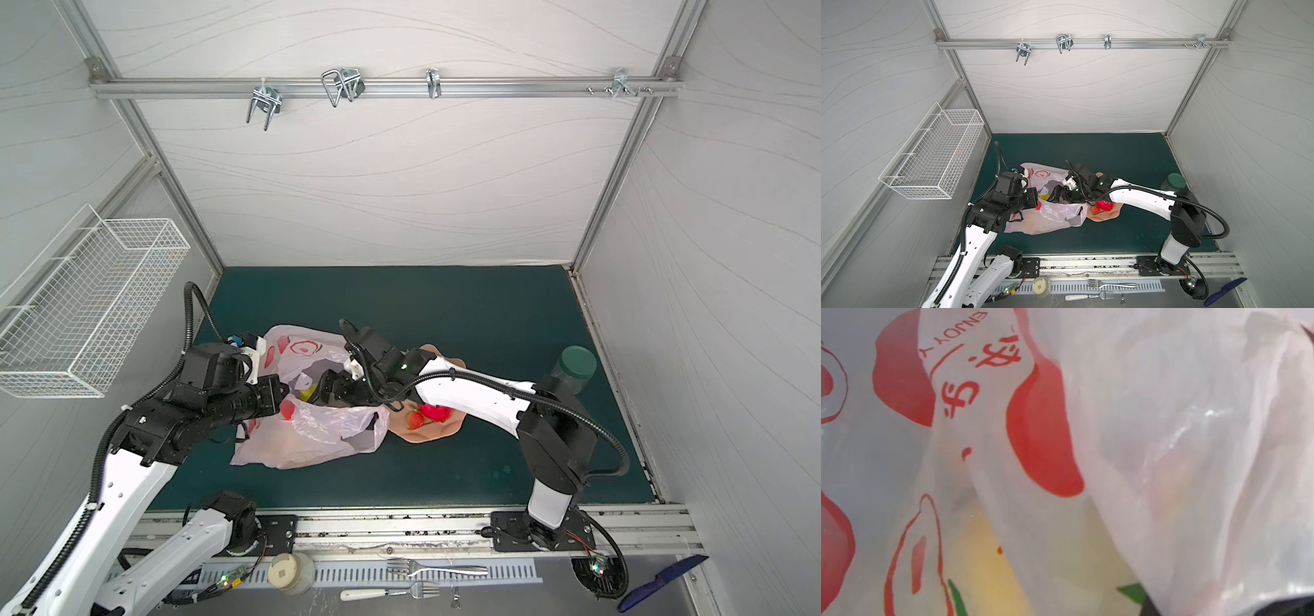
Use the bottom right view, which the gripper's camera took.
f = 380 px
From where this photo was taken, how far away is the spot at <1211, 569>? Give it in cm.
8.1 cm
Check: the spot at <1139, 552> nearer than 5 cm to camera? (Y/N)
N
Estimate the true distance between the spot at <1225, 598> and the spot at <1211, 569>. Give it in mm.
6 mm
